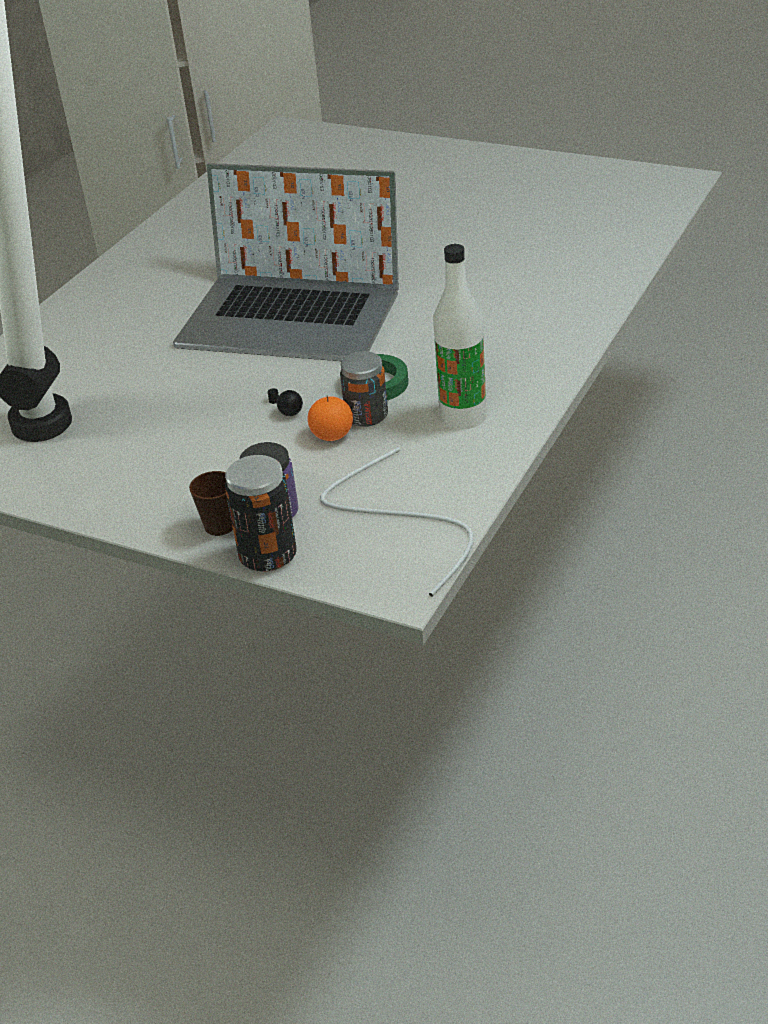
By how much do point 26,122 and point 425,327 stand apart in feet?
9.190

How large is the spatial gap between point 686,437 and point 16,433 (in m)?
1.699

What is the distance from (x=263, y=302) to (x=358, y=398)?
45.0cm

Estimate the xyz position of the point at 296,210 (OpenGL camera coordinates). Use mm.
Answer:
(-160, 550, -2531)

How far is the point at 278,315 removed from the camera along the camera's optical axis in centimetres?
250.9

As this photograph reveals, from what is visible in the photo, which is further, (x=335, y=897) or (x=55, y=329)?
(x=55, y=329)

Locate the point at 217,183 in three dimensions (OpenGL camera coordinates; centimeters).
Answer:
(-30.6, 60.4, -254.8)

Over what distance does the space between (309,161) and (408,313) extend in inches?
28.07

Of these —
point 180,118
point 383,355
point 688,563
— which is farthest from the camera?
point 180,118

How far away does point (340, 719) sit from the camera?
270.4 cm

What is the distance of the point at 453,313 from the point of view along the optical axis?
6.848 ft

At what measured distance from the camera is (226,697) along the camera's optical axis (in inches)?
109.28

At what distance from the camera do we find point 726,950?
7.352 feet

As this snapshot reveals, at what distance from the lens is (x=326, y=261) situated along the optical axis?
100.89 inches

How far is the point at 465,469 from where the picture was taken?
212.5 centimetres

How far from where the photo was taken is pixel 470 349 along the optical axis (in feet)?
6.953
